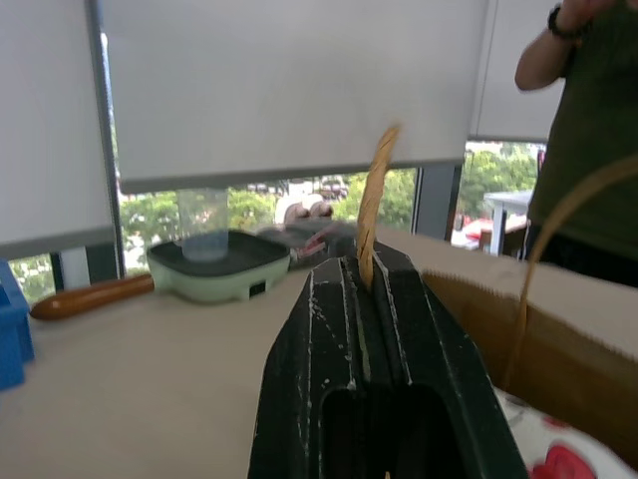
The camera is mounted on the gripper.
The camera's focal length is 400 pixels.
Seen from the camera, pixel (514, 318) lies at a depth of 198mm.
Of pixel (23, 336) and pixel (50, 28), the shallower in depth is pixel (23, 336).
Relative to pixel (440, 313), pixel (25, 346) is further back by 295mm.
